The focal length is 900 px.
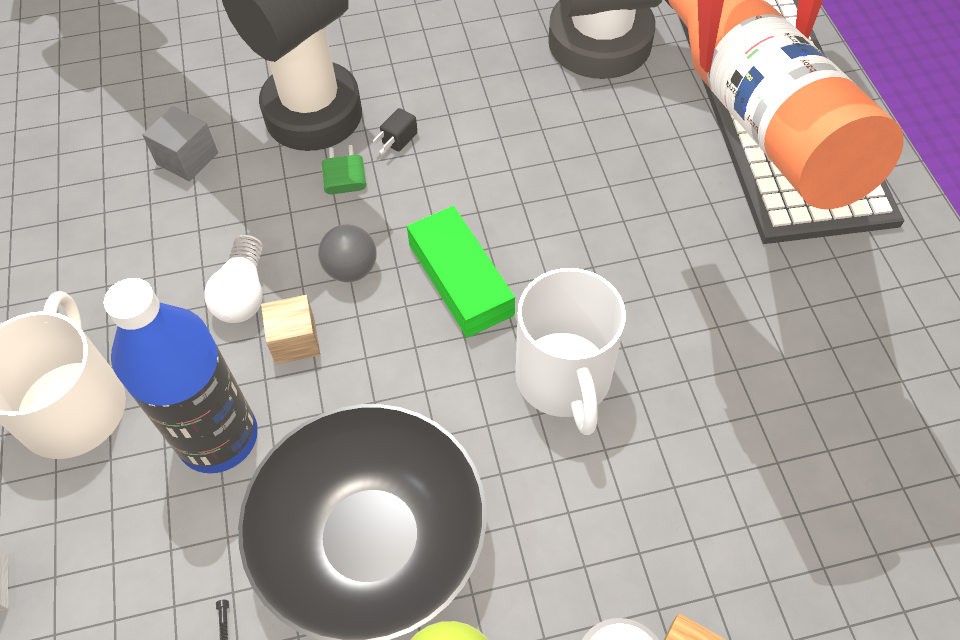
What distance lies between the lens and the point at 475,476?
2.171ft

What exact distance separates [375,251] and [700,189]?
31.6 centimetres

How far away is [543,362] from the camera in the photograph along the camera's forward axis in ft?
2.201

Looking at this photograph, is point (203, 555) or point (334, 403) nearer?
point (203, 555)

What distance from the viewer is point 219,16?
0.996 metres

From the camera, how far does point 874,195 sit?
0.830 meters

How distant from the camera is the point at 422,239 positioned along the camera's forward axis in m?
0.794

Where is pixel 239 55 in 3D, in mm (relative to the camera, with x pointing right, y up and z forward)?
(-257, 283, 964)

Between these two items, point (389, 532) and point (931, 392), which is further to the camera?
point (931, 392)

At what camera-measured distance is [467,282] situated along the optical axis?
2.526 feet

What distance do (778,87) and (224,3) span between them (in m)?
0.504

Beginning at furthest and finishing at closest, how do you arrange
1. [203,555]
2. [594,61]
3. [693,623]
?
1. [594,61]
2. [203,555]
3. [693,623]

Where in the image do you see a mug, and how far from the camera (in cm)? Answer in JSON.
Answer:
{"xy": [45, 372], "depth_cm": 76.0}

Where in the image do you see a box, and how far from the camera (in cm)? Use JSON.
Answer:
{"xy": [461, 271], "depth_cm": 77.6}

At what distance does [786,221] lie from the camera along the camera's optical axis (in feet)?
2.678

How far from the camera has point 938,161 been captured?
1803 millimetres

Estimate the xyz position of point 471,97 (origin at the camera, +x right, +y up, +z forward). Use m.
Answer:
(-0.009, 0.229, 0.926)

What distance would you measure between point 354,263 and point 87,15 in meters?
0.493

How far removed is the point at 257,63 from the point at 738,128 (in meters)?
0.502
